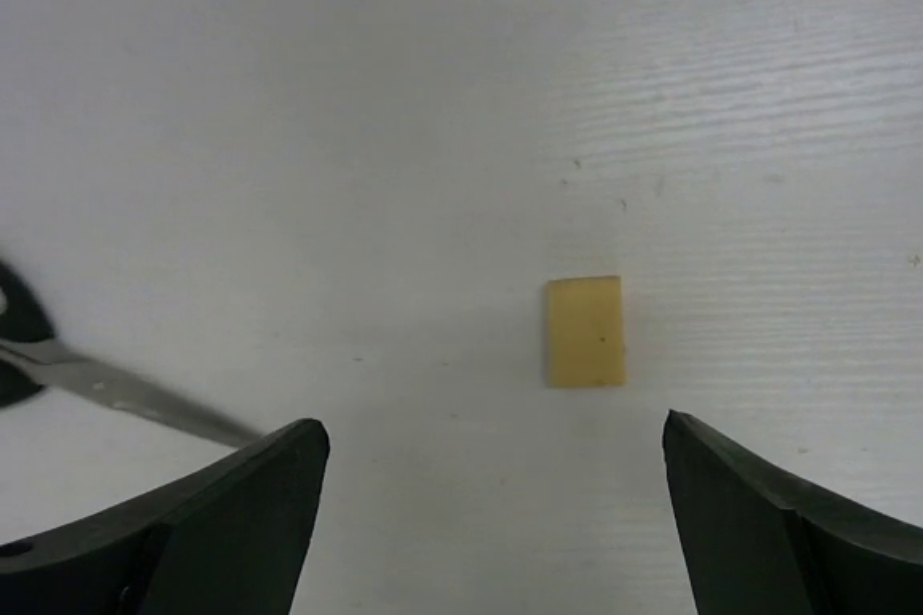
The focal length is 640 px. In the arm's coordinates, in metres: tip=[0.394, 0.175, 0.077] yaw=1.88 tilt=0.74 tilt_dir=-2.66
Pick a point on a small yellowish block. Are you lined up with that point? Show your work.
Small yellowish block: pixel (585, 305)
Where the gripper would land if lowered straight down: (527, 382)
Gap right in the picture ~ 0.019 m
Gap up in the picture ~ 0.026 m
Picture right, in the arm's axes = (cos(yaw), sin(yaw)) = (cos(1.88), sin(1.88)) = (-0.304, 0.953)
Picture up, in the arm's axes = (-sin(yaw), cos(yaw)) = (-0.953, -0.304)
Move = gap right * picture right + gap up * picture up = 0.019 * (-0.304, 0.953) + 0.026 * (-0.953, -0.304) = (-0.031, 0.010) m
Target = tip + move = (0.394, 0.175) + (-0.031, 0.010) = (0.363, 0.185) m
Distance to move = sqrt((-0.031)**2 + 0.010**2) = 0.033 m
Lined up (within 0.02 m)? 0.033 >= 0.02, so no
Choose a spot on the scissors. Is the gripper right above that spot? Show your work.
Scissors: pixel (37, 361)
Where the gripper would land if lowered straight down: (527, 382)
Gap right in the picture ~ -0.180 m
Gap up in the picture ~ 0.006 m
Picture right, in the arm's axes = (cos(yaw), sin(yaw)) = (cos(1.88), sin(1.88)) = (-0.304, 0.953)
Picture up, in the arm's axes = (-sin(yaw), cos(yaw)) = (-0.953, -0.304)
Move = gap right * picture right + gap up * picture up = -0.180 * (-0.304, 0.953) + 0.006 * (-0.953, -0.304) = (0.049, -0.173) m
Target = tip + move = (0.394, 0.175) + (0.049, -0.173) = (0.443, 0.002) m
Distance to move = sqrt(0.049**2 + (-0.173)**2) = 0.180 m
Lined up (within 0.02 m)? 0.180 >= 0.02, so no
